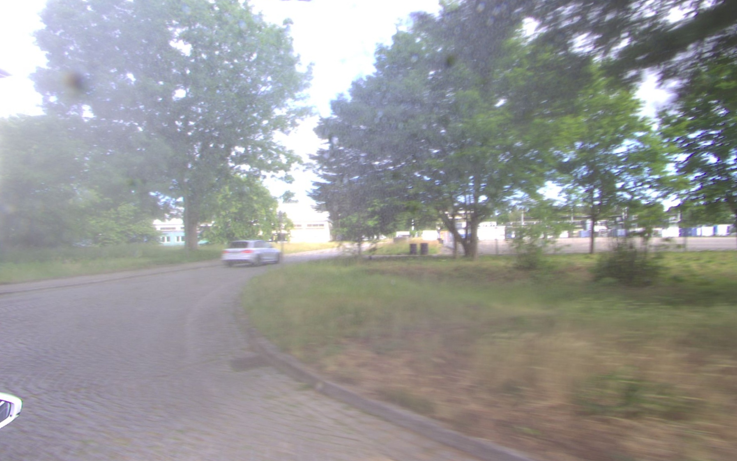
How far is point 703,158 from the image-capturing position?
1970 centimetres

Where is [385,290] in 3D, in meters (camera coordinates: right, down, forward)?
(0.37, 1.29, 8.93)

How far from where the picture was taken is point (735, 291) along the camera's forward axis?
21.8ft

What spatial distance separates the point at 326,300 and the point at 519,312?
3.64 m

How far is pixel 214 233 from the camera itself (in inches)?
2147

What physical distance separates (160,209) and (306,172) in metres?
9.52

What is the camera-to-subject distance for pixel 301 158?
104 feet

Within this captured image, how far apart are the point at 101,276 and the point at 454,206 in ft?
49.1

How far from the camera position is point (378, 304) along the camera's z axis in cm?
701

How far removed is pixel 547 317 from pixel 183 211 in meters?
25.3

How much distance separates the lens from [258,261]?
21.8m

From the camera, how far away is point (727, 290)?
7334 mm

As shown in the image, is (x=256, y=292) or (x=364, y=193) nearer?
(x=256, y=292)

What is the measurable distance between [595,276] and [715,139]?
47.7ft

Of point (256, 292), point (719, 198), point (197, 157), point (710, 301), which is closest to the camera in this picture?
point (710, 301)

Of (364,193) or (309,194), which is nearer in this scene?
(364,193)

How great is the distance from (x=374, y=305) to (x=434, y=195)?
13.8m

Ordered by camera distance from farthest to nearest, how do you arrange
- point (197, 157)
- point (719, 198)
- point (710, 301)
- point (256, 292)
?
1. point (197, 157)
2. point (719, 198)
3. point (256, 292)
4. point (710, 301)

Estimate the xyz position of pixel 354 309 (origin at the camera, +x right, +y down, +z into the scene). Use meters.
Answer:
(-0.25, 1.33, 7.02)

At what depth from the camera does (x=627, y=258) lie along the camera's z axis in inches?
354

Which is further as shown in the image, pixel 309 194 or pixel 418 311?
pixel 309 194

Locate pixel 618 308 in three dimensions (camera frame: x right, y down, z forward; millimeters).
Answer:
(4046, 1211, 6393)

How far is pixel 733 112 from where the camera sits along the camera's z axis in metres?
3.08
